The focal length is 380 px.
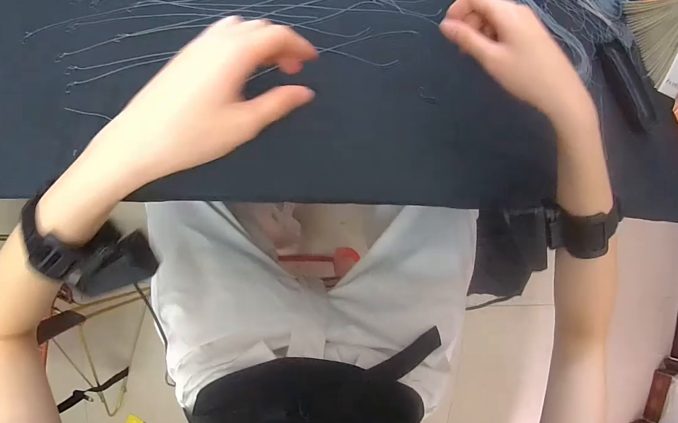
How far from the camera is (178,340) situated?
42.2cm

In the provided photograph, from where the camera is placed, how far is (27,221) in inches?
6.34

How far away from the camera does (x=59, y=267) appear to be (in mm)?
176

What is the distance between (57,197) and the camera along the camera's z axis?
163 mm

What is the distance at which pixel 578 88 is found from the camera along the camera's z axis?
0.705ft

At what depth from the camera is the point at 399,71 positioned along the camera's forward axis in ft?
1.002

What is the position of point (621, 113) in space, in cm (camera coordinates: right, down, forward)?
(33.0, -11.3, 32.9)

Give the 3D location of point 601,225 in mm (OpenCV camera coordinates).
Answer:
(201, 8, 232)

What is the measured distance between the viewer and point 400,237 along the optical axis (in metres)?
0.521

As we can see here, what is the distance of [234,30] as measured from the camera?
7.47 inches

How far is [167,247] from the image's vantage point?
0.456 m
